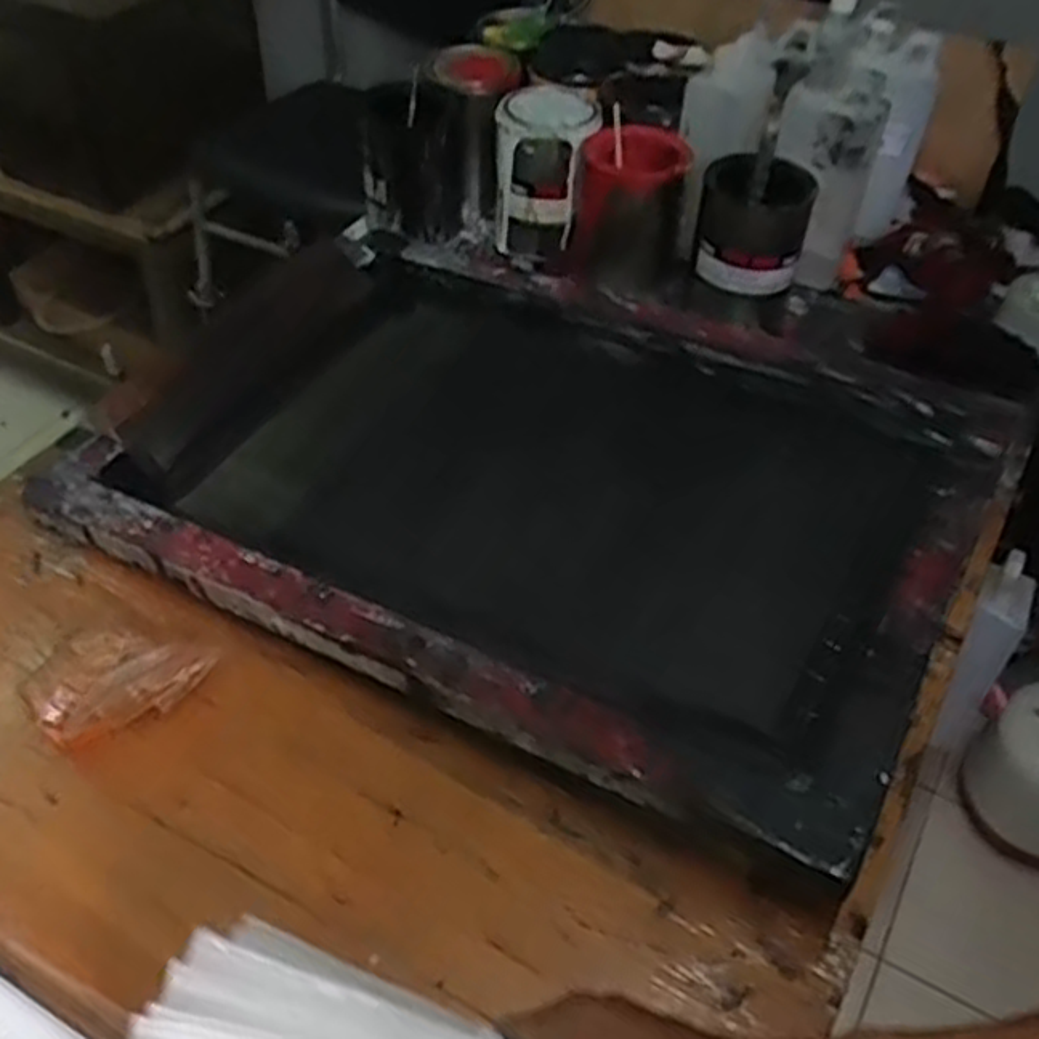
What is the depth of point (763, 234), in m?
0.973
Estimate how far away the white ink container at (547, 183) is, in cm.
111.3
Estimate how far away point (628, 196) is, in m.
1.040
